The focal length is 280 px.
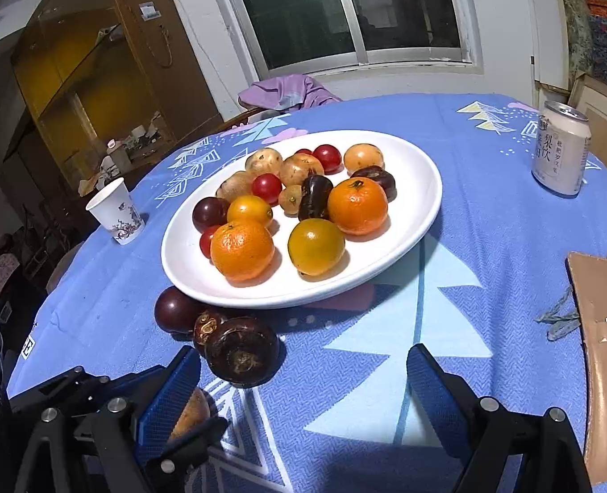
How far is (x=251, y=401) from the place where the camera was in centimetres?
14.3

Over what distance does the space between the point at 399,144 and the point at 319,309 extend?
0.188 m

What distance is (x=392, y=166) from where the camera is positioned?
26.4cm

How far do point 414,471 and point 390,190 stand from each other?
0.209 m

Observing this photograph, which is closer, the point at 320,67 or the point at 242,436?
the point at 242,436

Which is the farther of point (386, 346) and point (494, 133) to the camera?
point (494, 133)

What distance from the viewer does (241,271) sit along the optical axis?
18.7 centimetres

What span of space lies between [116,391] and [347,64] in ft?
4.982

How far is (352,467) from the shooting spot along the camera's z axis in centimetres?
10.1

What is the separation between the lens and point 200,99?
4.035 ft

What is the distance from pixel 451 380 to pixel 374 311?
0.093 meters

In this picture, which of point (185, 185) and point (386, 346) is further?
point (185, 185)

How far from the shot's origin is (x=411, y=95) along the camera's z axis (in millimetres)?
471

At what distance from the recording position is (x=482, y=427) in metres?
0.052

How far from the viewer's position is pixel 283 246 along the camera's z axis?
22.6 centimetres

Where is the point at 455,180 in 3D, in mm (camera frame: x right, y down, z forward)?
(154, -70, 245)

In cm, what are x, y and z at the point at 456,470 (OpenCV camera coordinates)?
(7.4, 10.4, 8.2)

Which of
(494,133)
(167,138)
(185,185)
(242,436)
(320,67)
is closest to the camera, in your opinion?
(242,436)

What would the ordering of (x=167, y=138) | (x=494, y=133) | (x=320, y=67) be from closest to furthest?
1. (x=494, y=133)
2. (x=167, y=138)
3. (x=320, y=67)

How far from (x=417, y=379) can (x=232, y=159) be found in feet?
1.450

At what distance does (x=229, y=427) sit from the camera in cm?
13.3

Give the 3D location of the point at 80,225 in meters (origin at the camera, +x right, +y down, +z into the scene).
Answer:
(-1.534, -0.189, 1.431)

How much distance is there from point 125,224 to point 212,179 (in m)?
0.157
